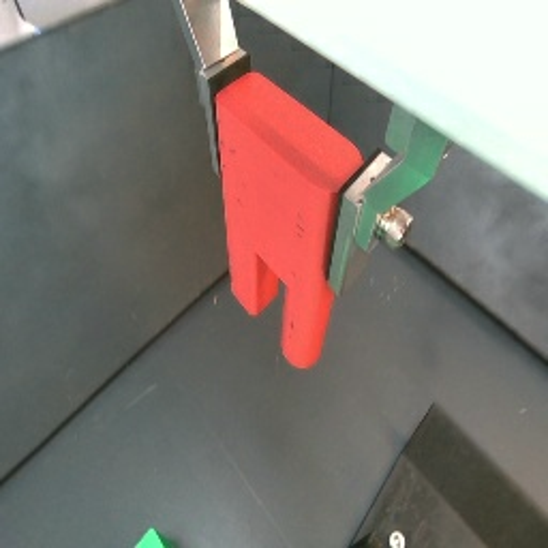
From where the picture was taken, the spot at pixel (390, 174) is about 9.7 cm away.
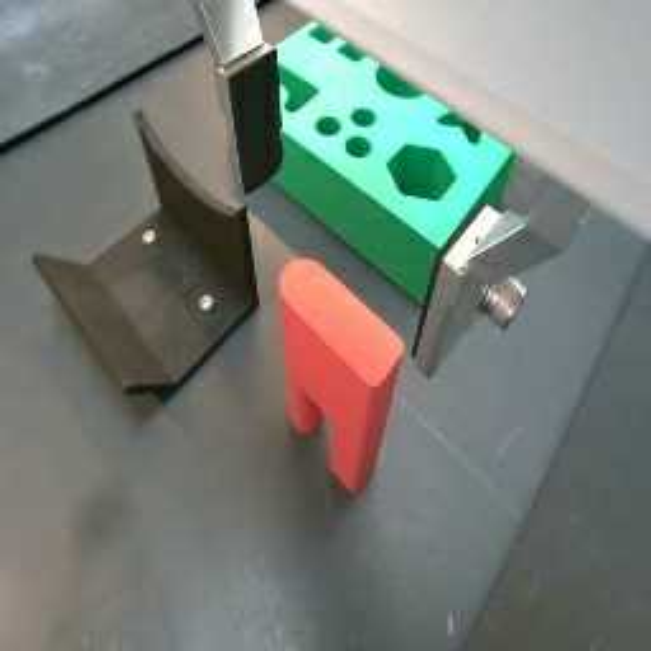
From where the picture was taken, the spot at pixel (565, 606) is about 18.6 cm away.
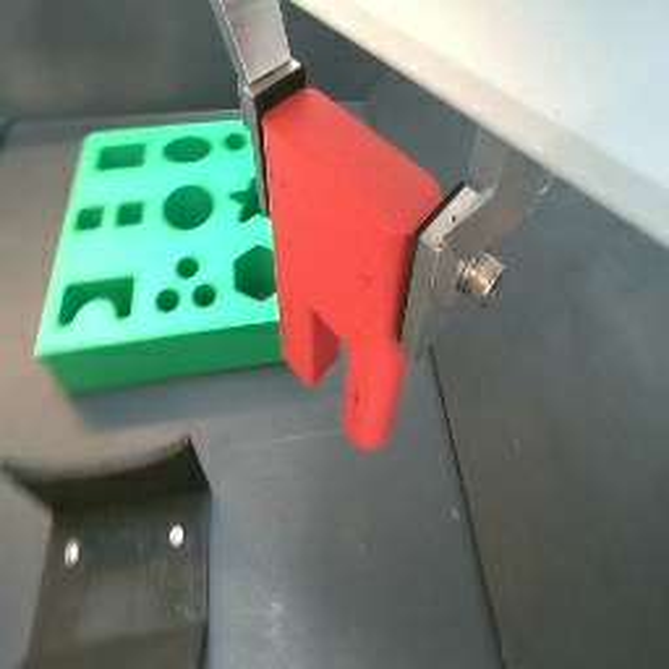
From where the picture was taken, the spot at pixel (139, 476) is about 29.1 cm away.
